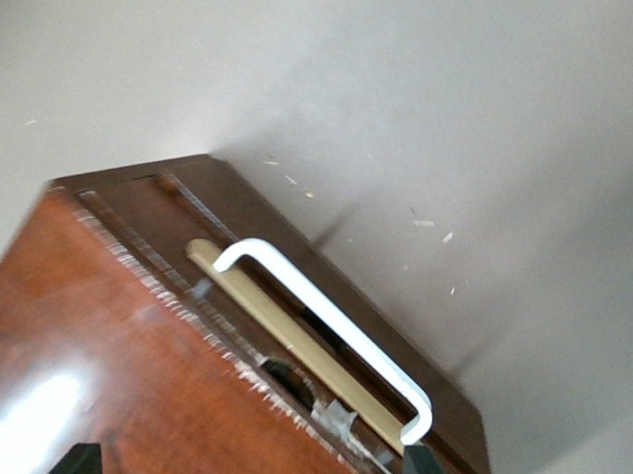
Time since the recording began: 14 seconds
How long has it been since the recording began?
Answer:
It has been 14 seconds since the recording began.
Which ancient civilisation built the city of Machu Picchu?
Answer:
Machu Picchu was built by the Inca.
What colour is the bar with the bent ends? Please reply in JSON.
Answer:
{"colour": "white"}
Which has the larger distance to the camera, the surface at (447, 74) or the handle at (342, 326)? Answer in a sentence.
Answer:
Comparing the surface at (447, 74) with the handle at (342, 326), the object at greater depth is the surface at (447, 74).
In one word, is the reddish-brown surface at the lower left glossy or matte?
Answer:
Glossy
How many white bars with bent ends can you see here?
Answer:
There is one white bar with bent ends.
